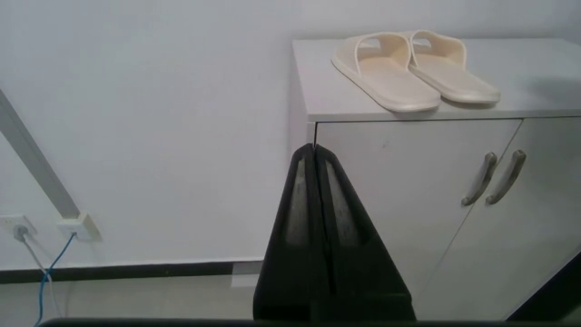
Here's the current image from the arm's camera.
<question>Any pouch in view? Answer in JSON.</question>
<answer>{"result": false}</answer>
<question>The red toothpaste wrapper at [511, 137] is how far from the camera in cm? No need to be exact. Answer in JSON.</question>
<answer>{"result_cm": null}</answer>
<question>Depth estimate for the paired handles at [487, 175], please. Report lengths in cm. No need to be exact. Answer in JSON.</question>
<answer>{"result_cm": 35}</answer>
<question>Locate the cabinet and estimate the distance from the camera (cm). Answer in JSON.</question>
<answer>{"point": [363, 100], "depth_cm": 31}</answer>
